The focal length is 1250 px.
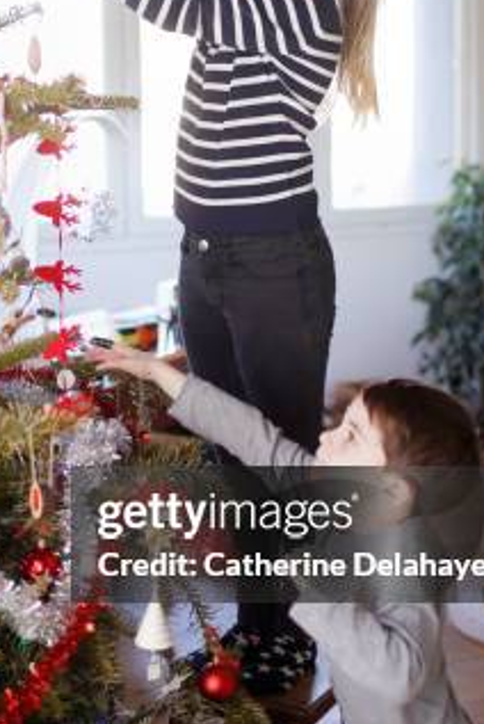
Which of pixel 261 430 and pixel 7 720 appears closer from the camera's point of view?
pixel 7 720

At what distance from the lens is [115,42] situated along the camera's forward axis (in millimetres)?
4028

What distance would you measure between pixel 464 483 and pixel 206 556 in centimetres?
31

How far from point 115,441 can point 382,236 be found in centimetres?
343

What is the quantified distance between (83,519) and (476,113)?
3.63 metres

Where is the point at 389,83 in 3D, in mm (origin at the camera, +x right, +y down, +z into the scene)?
(521, -987, 4423)

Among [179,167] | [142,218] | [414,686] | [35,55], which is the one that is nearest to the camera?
[35,55]

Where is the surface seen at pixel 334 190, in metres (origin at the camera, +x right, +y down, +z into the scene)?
(0.33, -0.61, 4.48)

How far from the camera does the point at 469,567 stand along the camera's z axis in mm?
1664

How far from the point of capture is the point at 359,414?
56.0 inches

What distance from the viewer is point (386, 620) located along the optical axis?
136 cm

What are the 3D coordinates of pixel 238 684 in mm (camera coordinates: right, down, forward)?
(-4, 350, 1383)

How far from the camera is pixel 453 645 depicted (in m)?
2.69

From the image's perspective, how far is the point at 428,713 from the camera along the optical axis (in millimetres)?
1424

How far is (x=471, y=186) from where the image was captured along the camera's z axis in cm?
437

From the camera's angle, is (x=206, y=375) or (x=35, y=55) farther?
(x=206, y=375)

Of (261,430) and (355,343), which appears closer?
(261,430)

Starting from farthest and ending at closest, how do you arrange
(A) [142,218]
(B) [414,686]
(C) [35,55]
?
(A) [142,218], (B) [414,686], (C) [35,55]

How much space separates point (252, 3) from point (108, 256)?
279 cm

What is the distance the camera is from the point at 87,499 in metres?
1.25

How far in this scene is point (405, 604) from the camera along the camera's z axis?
1381 mm

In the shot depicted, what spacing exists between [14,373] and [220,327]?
13.0 inches

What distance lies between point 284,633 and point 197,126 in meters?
0.65
